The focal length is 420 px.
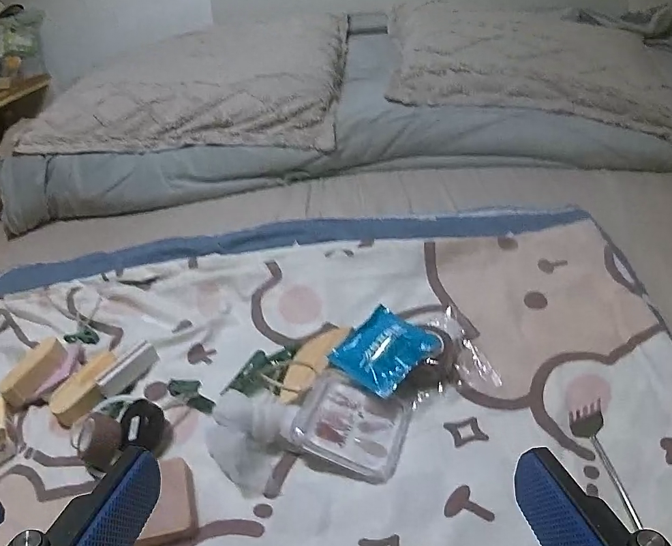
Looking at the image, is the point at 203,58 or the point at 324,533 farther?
the point at 203,58

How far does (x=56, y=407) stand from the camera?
0.32 m

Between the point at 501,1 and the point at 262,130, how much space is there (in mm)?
742

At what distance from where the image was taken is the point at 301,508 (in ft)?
0.79

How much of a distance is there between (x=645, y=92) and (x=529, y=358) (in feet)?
2.31

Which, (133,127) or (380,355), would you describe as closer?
(380,355)

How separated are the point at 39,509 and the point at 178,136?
650 millimetres

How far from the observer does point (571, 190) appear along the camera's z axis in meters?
0.59

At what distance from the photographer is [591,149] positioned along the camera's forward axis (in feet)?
2.12

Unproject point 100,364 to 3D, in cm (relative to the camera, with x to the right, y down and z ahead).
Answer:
(-22.7, 8.1, 35.3)

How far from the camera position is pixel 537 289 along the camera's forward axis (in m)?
0.39

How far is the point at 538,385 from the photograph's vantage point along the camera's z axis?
0.30m

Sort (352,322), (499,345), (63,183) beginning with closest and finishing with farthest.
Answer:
(499,345) < (352,322) < (63,183)

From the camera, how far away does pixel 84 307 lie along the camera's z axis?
443mm

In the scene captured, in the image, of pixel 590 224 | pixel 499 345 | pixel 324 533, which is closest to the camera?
pixel 324 533

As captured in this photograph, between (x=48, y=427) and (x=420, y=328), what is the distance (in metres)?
0.36

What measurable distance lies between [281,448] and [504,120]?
656mm

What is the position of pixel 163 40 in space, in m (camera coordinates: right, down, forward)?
(-0.433, -0.611, 0.900)

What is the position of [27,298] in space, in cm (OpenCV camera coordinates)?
(-42.2, 2.0, 46.5)

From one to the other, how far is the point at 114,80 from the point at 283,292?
27.48 inches

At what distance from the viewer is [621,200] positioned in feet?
1.81

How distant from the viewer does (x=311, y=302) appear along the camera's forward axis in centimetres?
40.1

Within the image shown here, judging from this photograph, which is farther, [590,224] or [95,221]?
[95,221]
